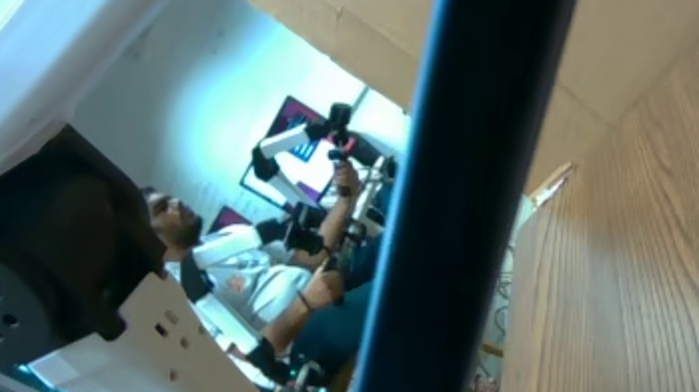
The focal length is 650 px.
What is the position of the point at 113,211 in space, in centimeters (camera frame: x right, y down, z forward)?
(-11.5, 0.9, 34.4)

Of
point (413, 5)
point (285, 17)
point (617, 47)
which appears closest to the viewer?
point (617, 47)

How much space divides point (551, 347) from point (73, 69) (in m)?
0.475

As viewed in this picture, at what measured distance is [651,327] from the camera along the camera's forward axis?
0.462 m

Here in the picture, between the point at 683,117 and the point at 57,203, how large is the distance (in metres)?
0.556

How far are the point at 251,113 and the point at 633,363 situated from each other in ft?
11.128

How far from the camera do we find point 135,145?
3914 millimetres

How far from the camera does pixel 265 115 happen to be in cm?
370.8

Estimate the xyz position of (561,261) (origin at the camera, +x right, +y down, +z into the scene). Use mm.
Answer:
(230, 70, 676)

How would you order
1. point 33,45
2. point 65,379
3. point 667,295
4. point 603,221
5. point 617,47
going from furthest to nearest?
point 617,47, point 603,221, point 667,295, point 65,379, point 33,45

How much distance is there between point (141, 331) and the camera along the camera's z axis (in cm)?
32.6

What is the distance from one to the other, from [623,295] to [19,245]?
1.448 ft

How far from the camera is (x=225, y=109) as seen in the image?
373.9cm

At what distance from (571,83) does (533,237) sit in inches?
7.64

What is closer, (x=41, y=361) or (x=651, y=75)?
(x=41, y=361)

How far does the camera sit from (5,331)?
0.957 feet

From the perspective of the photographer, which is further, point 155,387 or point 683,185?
point 683,185

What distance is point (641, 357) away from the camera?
451 millimetres

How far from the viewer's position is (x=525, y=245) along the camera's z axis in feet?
2.626

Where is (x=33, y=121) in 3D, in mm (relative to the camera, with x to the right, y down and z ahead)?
(-118, -28, 272)

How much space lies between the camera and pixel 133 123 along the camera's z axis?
3.867 m

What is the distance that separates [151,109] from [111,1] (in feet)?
12.247

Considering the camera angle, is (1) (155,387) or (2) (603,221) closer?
(1) (155,387)
